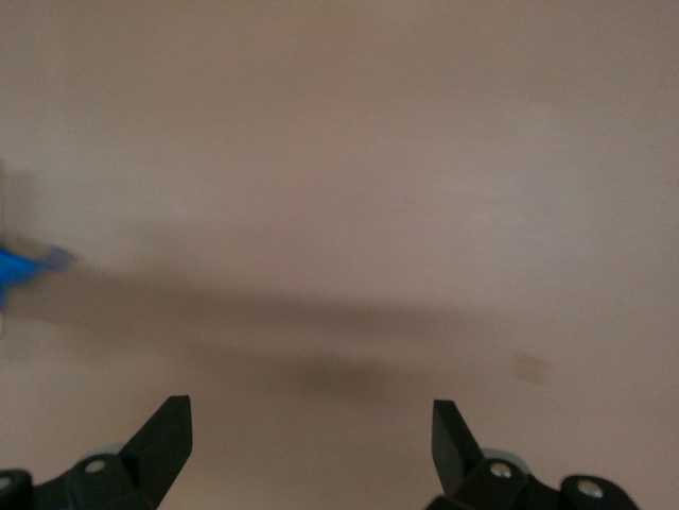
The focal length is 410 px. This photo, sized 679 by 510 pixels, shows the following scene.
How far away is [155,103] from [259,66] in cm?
14.1

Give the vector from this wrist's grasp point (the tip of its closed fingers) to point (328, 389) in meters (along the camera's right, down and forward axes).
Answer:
(-0.004, 0.084, 0.280)

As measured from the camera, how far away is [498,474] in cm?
10.1

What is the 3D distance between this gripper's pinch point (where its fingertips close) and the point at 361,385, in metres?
0.284

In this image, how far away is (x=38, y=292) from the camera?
0.541 meters

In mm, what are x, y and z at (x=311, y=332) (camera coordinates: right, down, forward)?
(-34, 82, 449)

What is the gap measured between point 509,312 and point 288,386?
24.7 cm

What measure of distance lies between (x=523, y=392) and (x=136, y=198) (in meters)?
0.489

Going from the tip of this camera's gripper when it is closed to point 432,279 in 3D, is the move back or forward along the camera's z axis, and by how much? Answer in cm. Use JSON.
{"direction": "forward", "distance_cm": 25.5}

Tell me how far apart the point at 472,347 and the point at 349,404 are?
14.2 cm

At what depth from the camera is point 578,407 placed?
385mm

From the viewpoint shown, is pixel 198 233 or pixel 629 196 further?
pixel 198 233

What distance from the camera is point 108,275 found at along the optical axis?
20.24 inches

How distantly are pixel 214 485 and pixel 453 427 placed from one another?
0.450m

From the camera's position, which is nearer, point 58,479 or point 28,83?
point 58,479

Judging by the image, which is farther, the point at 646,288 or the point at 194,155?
the point at 194,155

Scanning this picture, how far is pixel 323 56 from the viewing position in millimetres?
448

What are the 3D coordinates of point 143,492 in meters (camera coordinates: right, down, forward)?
(-0.056, 0.067, 0.115)

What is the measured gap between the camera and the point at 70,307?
1.733 feet

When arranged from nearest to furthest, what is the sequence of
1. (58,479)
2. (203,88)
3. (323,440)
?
(58,479), (323,440), (203,88)

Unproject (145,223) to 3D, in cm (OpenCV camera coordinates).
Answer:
(-24.1, -4.0, 50.2)

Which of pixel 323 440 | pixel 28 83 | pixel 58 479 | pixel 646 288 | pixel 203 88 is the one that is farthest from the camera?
pixel 28 83

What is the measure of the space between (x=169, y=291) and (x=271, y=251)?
0.462ft

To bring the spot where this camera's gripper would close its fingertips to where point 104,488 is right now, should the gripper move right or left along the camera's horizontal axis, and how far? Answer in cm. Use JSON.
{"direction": "left", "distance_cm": 4.6}

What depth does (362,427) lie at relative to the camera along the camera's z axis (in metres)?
0.435

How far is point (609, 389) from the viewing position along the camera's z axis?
14.90 inches

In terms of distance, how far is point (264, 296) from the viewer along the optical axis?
1.517 feet
